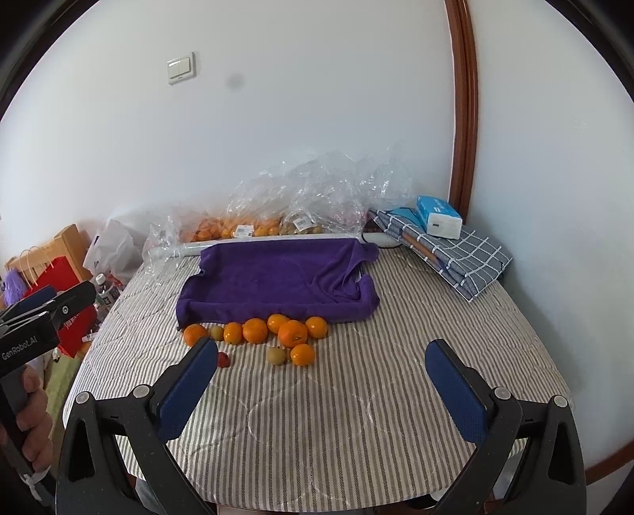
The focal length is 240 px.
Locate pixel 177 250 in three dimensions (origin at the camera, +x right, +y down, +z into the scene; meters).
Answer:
(-0.371, -0.049, 0.551)

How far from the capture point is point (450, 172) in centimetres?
65.5

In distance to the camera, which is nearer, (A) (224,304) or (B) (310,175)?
(A) (224,304)

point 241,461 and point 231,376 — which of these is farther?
point 231,376

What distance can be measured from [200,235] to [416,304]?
56.0 centimetres

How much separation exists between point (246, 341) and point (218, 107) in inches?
23.32

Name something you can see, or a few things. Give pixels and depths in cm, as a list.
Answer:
- blue tissue box (438, 216): 50.3 cm
- purple towel (277, 281): 47.5 cm

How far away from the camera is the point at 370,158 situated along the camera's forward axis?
0.628 metres

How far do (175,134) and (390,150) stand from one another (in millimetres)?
627

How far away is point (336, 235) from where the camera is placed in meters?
0.556

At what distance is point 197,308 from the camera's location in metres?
0.383

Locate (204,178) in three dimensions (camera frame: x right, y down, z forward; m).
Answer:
(-0.343, -0.269, 0.622)

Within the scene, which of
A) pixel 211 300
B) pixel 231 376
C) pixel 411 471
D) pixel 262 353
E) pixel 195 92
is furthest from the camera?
pixel 195 92

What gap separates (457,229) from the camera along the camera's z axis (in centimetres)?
50.8

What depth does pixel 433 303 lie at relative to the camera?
40.9 centimetres

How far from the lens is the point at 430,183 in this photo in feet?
2.218

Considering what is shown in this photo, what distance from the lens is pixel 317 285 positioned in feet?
1.477

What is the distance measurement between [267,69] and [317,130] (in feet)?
0.746
